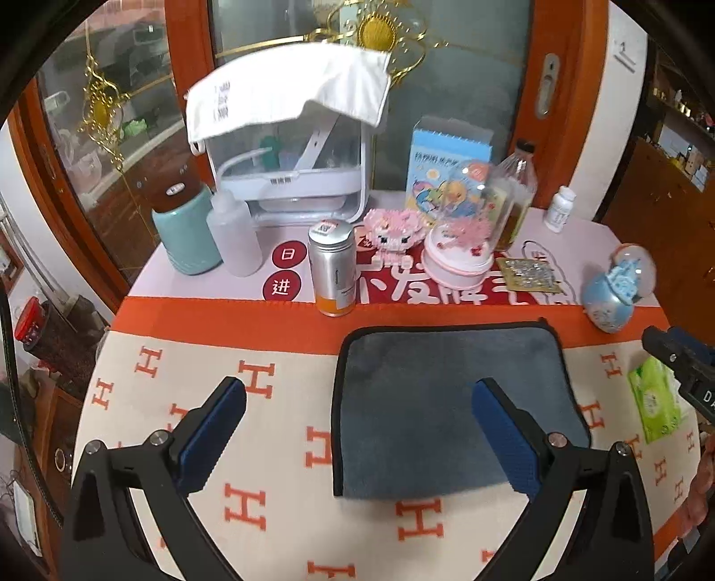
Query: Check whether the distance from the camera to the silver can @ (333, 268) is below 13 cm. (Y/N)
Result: N
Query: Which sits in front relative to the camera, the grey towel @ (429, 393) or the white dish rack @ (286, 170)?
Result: The grey towel
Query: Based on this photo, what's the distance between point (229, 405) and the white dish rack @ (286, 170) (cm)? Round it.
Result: 37 cm
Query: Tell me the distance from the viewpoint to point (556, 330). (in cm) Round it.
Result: 33 cm
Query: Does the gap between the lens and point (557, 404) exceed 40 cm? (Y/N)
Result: N
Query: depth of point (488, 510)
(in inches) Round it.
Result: 8 in
